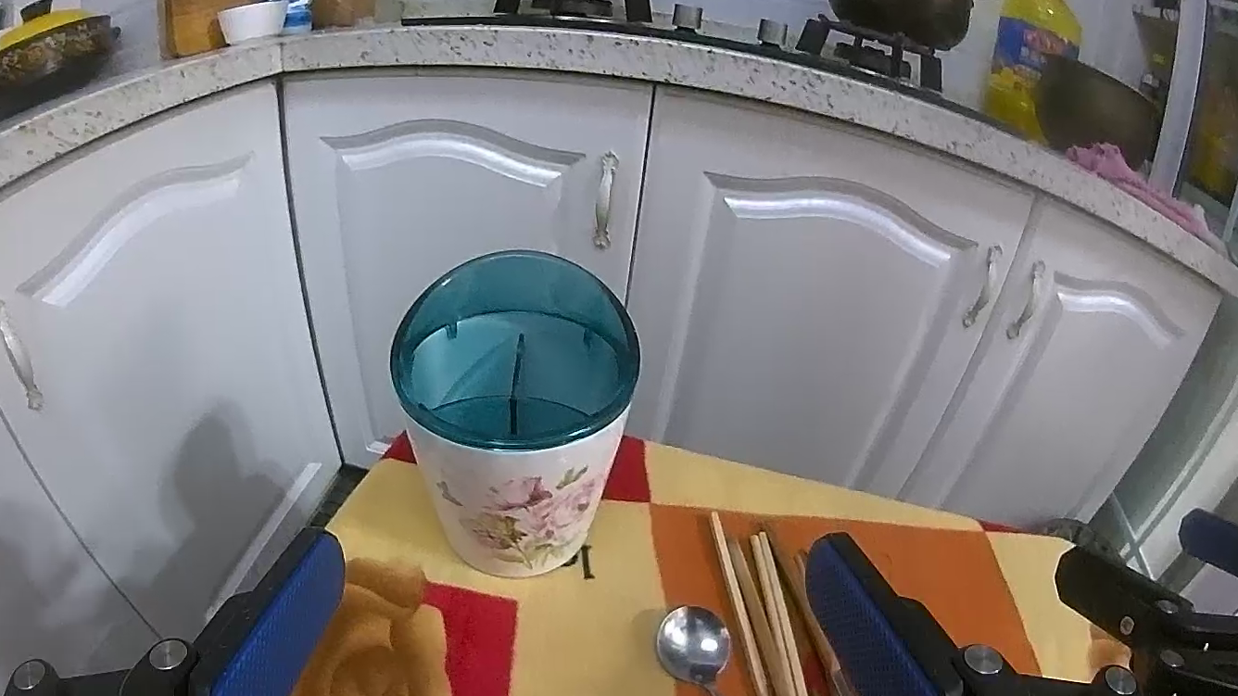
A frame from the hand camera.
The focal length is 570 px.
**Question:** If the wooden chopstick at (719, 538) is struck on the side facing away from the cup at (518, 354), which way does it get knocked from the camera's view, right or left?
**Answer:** left

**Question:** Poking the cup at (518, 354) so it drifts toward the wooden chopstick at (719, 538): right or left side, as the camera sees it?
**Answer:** left

